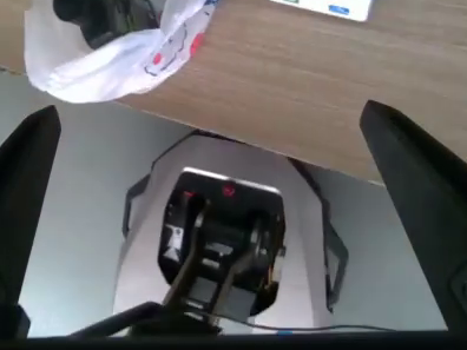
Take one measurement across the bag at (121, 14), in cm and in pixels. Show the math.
Real size ≈ 20.3 cm
Edges: (26, 14), (212, 14)
Size in the image = 212 - 26 = 186 px
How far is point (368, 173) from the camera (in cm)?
35.7
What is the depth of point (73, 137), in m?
1.36
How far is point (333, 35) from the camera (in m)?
0.36
